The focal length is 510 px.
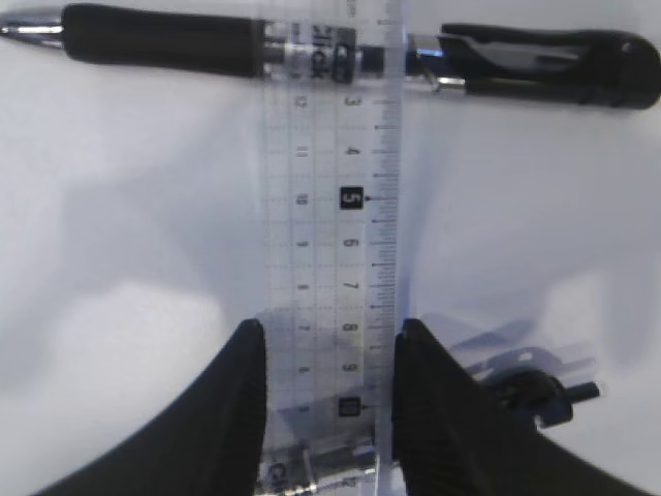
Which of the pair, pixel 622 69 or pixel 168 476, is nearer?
pixel 168 476

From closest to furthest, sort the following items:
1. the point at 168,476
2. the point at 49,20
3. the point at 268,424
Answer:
the point at 168,476, the point at 49,20, the point at 268,424

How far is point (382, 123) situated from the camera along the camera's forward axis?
113mm

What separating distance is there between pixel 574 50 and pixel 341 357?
0.087 metres

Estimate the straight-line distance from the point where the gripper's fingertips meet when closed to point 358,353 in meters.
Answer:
0.010

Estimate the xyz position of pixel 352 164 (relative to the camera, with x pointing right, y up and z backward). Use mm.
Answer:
(5, 14, -114)

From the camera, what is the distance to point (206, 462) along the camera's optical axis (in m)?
0.067

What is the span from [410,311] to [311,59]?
0.210ft

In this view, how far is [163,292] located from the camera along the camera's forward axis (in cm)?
12.1

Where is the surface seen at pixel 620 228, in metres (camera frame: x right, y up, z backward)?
(0.070, 0.000, -0.125)

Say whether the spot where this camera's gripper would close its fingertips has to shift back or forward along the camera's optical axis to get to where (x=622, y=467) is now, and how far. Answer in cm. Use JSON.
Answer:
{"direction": "forward", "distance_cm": 2.0}

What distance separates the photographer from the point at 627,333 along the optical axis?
0.432 ft

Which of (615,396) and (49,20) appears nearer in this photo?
(49,20)

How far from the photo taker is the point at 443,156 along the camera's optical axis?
0.118 m

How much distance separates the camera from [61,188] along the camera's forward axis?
0.114 meters

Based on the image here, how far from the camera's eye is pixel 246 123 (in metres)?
0.113

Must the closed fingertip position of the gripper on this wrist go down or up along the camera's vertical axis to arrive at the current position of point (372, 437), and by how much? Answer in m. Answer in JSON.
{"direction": "down", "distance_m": 0.028}

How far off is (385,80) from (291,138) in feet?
0.079

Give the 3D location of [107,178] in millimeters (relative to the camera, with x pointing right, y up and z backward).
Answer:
(-50, 11, -115)

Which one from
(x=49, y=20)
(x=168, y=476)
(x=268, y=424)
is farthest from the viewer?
(x=268, y=424)

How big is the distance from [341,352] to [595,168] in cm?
7.5

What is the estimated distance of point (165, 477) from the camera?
0.206ft

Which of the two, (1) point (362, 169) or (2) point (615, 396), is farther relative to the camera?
(2) point (615, 396)

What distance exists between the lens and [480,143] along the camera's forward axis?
4.65 inches

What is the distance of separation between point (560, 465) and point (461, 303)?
6.3 centimetres

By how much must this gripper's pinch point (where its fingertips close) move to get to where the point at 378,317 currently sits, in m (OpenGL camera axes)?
(0.012, 0.004, -0.003)
